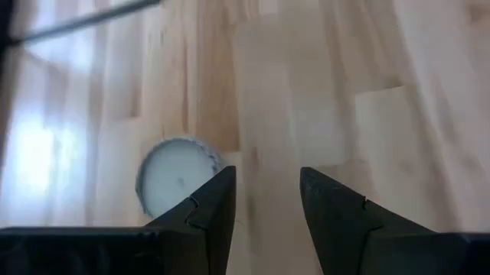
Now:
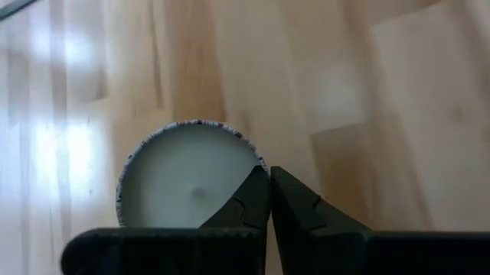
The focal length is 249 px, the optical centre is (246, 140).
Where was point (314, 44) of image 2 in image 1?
[311, 101]
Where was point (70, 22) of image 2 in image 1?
[112, 50]
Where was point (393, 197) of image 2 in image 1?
hidden
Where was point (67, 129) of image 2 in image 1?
[99, 139]
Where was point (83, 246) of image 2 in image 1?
on the gripper
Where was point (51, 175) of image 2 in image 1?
[79, 176]
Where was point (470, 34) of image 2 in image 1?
[417, 112]
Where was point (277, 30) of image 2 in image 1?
[285, 86]
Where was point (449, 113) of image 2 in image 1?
[401, 164]
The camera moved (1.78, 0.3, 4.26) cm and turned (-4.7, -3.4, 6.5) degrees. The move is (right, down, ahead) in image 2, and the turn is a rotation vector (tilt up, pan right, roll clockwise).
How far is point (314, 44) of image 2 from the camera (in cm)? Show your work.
Match in image 1: (311, 101)
Lens distortion: small
With the camera's turn undone = (311, 101) rotated by (4.7, 3.4, -6.5) degrees = (322, 71)
Parallax in y = 71 - 44 = 27 px
Pixels from centre = 71 - 140 = -69 px
Depth = (focal length * move down - pixels from centre * move ahead) / parallax = (249 * 0.3 - (-69) * 4.26) / 27 = (74.7 - (-293.94)) / 27 = 368.64 / 27 = 13.7 cm
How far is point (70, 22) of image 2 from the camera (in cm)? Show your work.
Match in image 1: (112, 50)
Lens distortion: small
With the camera's turn undone = (112, 50) rotated by (4.7, 3.4, -6.5) degrees = (116, 45)
Parallax in x = 116 - 70 = 46 px
Pixels from centre = 116 - 246 = -130 px
Depth = (focal length * move right - pixels from centre * move ahead) / parallax = (249 * 1.78 - (-130) * 4.26) / 46 = (443.22 - (-553.8)) / 46 = 997.02 / 46 = 21.7 cm
